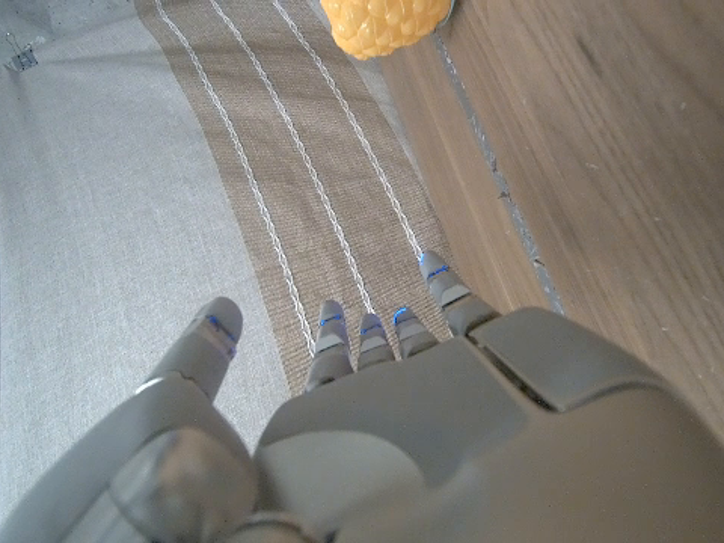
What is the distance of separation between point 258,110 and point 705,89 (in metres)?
0.658

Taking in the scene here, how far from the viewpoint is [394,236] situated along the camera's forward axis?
0.547m

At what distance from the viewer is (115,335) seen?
56.8 cm

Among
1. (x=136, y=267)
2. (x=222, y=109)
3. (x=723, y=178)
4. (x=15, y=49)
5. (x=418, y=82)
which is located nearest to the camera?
(x=723, y=178)

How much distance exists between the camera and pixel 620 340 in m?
0.195

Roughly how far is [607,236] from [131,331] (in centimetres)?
65.4

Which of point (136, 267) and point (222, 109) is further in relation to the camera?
point (222, 109)

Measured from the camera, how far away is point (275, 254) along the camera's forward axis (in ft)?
1.852

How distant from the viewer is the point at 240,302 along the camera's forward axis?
550 mm

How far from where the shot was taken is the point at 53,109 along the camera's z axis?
28.81 inches

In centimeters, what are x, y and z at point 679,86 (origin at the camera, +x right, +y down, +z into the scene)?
(11.1, -5.9, 12.0)

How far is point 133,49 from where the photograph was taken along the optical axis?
74.8 cm

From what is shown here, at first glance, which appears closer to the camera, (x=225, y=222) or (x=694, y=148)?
(x=694, y=148)

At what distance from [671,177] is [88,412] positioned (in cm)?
73.2

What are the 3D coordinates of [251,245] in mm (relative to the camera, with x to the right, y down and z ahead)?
(-189, -41, 575)

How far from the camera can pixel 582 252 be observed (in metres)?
0.204

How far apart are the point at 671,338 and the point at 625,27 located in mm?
126

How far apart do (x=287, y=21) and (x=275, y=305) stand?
0.537m

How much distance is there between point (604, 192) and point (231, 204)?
562 millimetres

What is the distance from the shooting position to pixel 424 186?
565 mm

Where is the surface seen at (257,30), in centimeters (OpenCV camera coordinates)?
(-21.6, -45.4, 70.5)

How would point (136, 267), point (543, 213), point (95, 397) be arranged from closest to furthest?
1. point (543, 213)
2. point (95, 397)
3. point (136, 267)

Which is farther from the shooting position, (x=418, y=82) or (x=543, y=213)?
(x=418, y=82)
